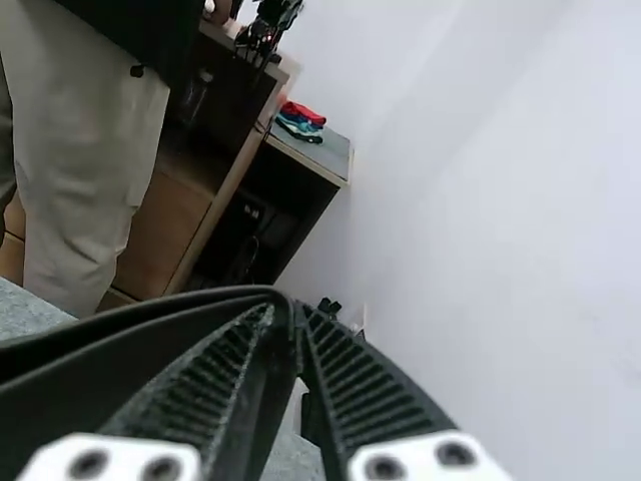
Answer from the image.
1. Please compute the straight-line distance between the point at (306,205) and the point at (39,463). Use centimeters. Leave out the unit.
132.7
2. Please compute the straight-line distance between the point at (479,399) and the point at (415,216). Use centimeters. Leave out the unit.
61.7
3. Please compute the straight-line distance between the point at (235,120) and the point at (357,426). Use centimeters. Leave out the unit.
95.9
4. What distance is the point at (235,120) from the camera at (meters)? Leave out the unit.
0.983
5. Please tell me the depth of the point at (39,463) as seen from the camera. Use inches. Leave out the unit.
2.7
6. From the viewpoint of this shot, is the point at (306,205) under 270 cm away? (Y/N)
Y.
